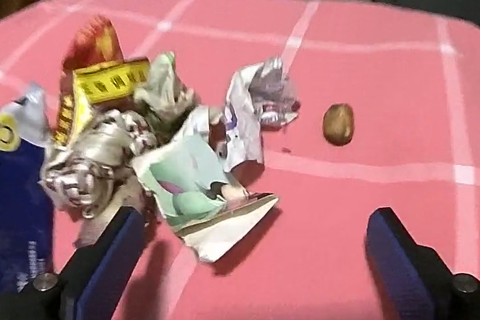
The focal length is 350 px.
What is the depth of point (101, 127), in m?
0.146
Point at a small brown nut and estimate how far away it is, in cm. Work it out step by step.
Pixel: (339, 116)
Edges: (338, 103), (338, 145)
Apparent size = 145 - 103 = 42 px
Physical size ≈ 2.1 cm
Depth = focal length * physical size / apparent size = 350 * 2.1 / 42 = 17.5 cm
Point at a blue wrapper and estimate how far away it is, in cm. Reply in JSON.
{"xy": [4, 224], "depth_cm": 11.4}
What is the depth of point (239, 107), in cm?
15.9
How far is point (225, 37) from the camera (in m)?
0.251
